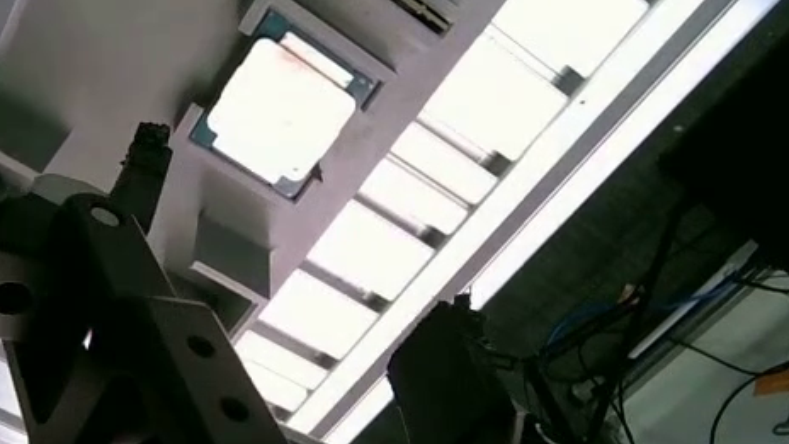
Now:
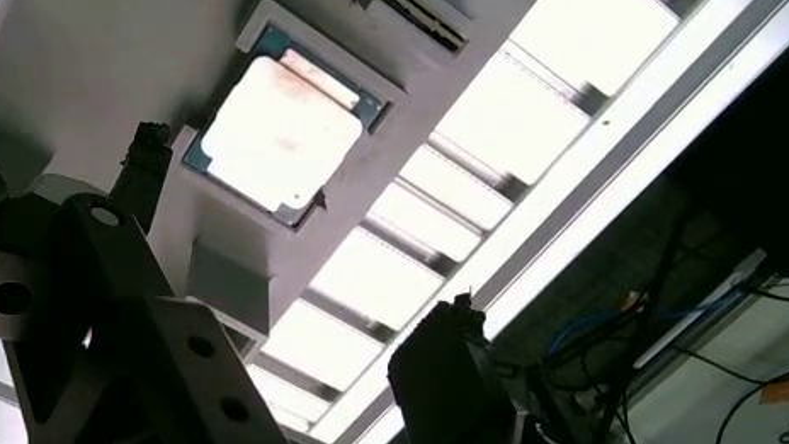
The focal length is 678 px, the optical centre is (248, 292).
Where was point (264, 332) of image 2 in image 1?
[265, 297]
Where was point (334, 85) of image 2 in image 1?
[329, 66]
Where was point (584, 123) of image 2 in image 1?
[562, 102]
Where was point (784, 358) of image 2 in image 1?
[778, 349]
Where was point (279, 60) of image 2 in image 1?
[279, 42]
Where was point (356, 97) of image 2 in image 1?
[350, 77]
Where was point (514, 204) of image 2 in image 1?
[498, 180]
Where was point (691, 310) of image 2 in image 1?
[685, 301]
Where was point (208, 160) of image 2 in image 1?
[213, 136]
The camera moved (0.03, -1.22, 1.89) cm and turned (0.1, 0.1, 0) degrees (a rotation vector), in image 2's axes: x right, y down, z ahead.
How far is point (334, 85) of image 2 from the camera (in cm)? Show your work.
In image 1: (329, 66)
Lens distortion: small
Corrected for the turn = (329, 66) rotated by (-0.1, -0.1, 0) degrees = (328, 67)
Shift in y = 67 - 85 = -18 px
Pixels from centre = 67 - 292 = -225 px
Depth = (focal length * move down - pixels from centre * move ahead) / shift = (678 * (-1.22) - (-225) * 1.89) / (-18) = (-827.16 - (-425.25)) / (-18) = -401.91 / (-18) = 22.3 cm
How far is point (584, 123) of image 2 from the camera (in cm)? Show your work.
In image 1: (562, 102)
Lens distortion: small
Corrected for the turn = (562, 102) rotated by (-0.1, -0.1, 0) degrees = (560, 103)
Shift in x = 560 - 584 = -24 px
Pixels from centre = 560 - 248 = 312 px
Depth = (focal length * move right - pixels from centre * move ahead) / shift = (678 * 0.03 - 312 * 1.89) / (-24) = (20.34 - 589.68) / (-24) = -569.34 / (-24) = 23.7 cm
